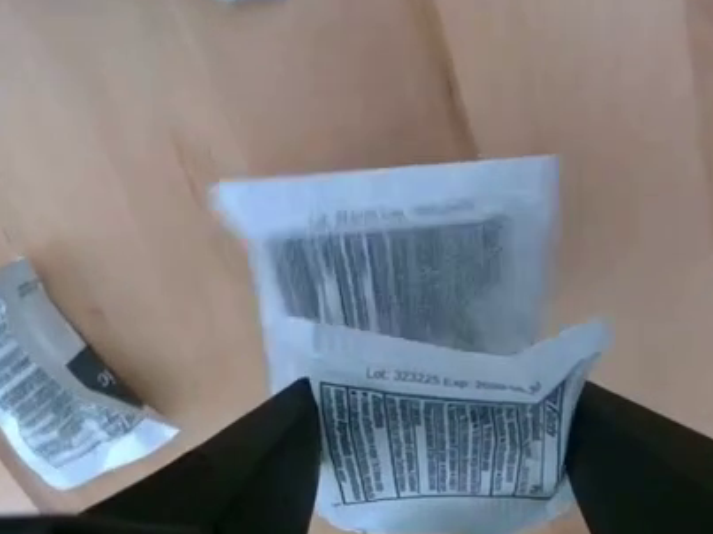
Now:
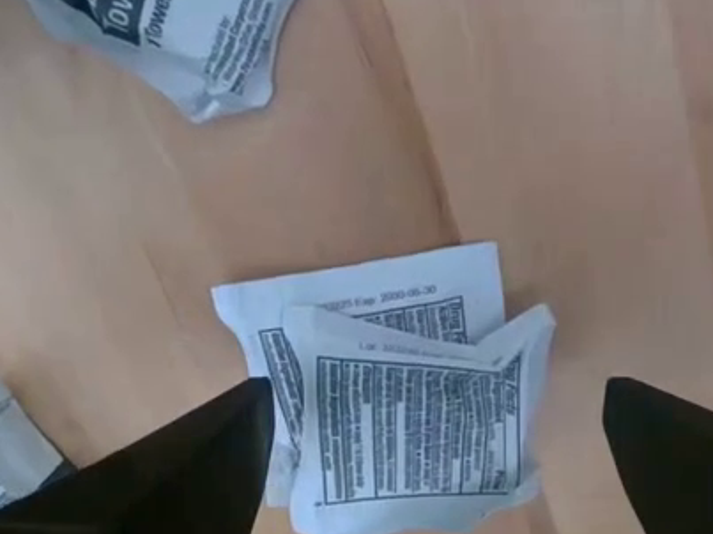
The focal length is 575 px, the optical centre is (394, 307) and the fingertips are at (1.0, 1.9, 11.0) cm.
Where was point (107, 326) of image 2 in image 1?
[131, 214]
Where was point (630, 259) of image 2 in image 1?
[630, 160]
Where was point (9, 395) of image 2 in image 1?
[36, 277]
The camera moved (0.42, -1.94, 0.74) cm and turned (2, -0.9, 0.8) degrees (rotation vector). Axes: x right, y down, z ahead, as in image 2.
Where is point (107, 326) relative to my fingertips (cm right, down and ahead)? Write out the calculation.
Match in image 1: (131, 214)
Lens distortion: small
With the camera's turn undone = (131, 214) rotated by (-2, 0.9, -0.8) degrees = (142, 239)
Shift in y = 239 − 326 = -87 px
Pixels from centre = 239 − 307 = -68 px
Depth = (focal length × move down − pixels from centre × move ahead) / shift = (575 × (-1.94) − (-68) × 0.74) / (-87) = (-1115.5 − (-50.32)) / (-87) = -1065.18 / (-87) = 12.2 cm
Right of the camera = (x − centre x) × depth / focal length = (107 − 394) × 12.2 / 575 = -6.1 cm
Down from the camera = (y − centre y) × depth / focal length = (326 − 307) × 12.2 / 575 = 0.4 cm
Offset = (right, down, depth) − fingertips = (-6.1, 0.4, 12.2) − (1.0, 1.9, 11.0) = (-7.1, -1.5, 1.2) cm
Is that point where the fingertips would close? no
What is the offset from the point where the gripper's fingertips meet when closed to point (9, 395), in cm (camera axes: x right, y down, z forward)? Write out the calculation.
Match in image 1: (36, 277)
Lens distortion: small
With the camera's turn undone = (36, 277) rotated by (-2, 0.9, -0.8) degrees = (49, 302)
Shift in y = 302 − 395 = -93 px
Pixels from centre = 302 − 307 = -5 px
Depth = (focal length × move down − pixels from centre × move ahead) / shift = (575 × (-1.94) − (-5) × 0.74) / (-93) = (-1115.5 − (-3.7)) / (-93) = -1111.8 / (-93) = 12.0 cm
Right of the camera = (x − centre x) × depth / focal length = (9 − 394) × 12.0 / 575 = -8.0 cm
Down from the camera = (y − centre y) × depth / focal length = (395 − 307) × 12.0 / 575 = 1.8 cm
Offset = (right, down, depth) − fingertips = (-8.0, 1.8, 12.0) − (1.0, 1.9, 11.0) = (-9.0, -0.1, 1.0) cm
Is that point where the fingertips would close? no
